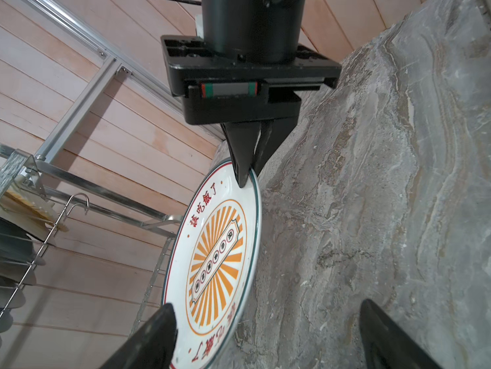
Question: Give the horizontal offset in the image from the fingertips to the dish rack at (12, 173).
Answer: left: 25.3 cm

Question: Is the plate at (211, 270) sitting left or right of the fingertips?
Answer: left

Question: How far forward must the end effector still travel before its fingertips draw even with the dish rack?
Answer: around 14.5 cm

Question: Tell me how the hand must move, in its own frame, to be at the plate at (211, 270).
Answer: left: 5.0 cm, down: 6.8 cm and forward: 8.9 cm

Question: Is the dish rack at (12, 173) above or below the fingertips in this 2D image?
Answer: above

